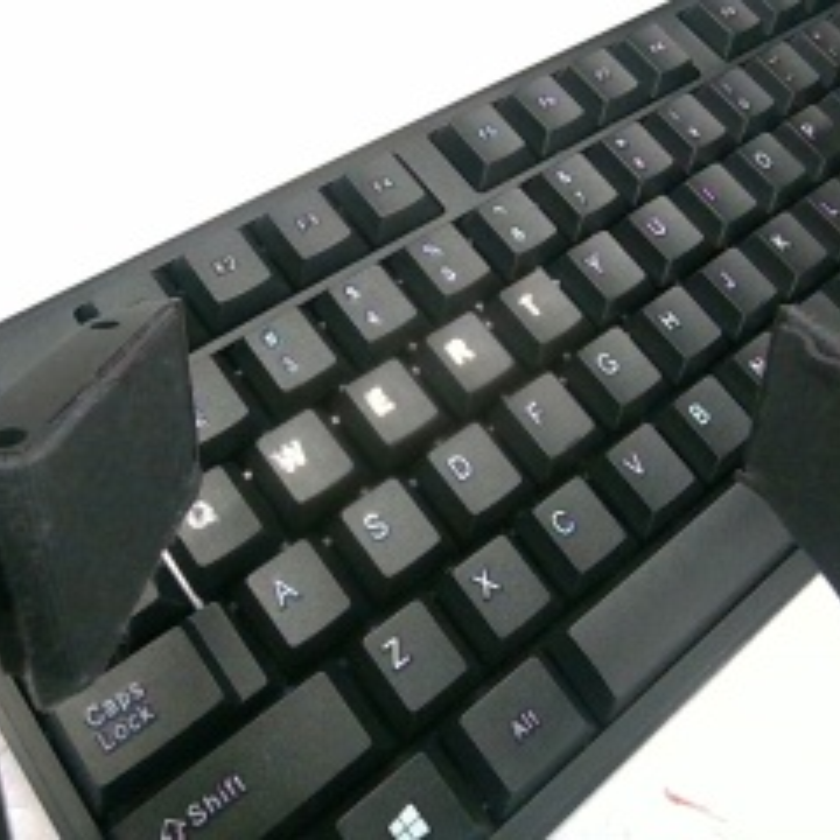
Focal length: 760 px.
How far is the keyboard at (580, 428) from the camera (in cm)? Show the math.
Real span ≈ 13.1 cm
Edge pixels: (430, 121), (702, 677)
Apparent span = √((702 - 430)² + (677 - 121)²) = 619 px
Depth = focal length × real span / apparent span = 760 × 13.1 / 619 = 16.1 cm
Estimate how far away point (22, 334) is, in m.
0.138
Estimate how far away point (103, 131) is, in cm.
18.6
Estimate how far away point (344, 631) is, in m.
0.126
